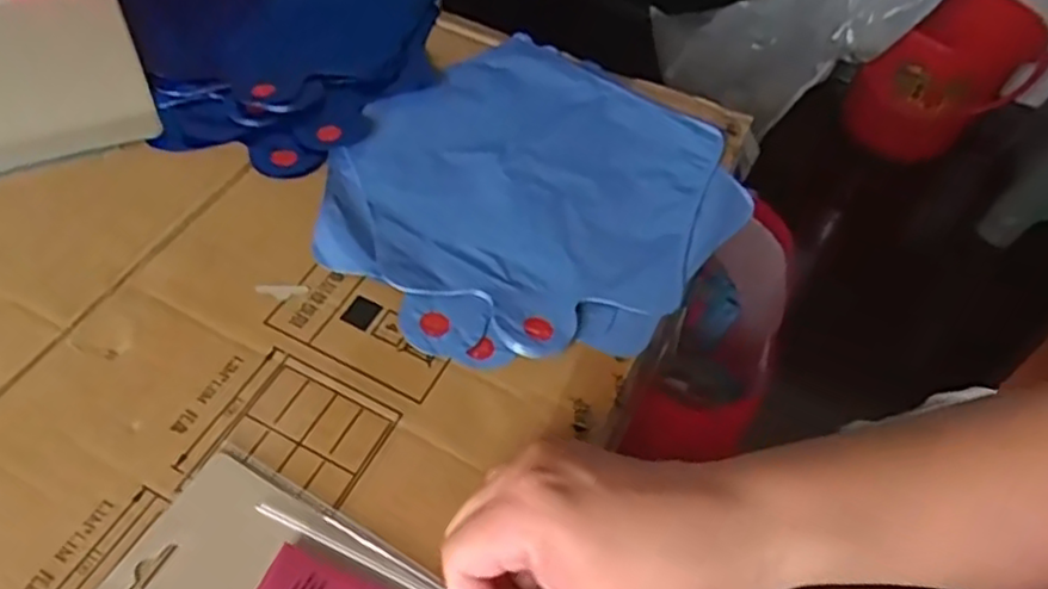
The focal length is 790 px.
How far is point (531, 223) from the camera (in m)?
0.46
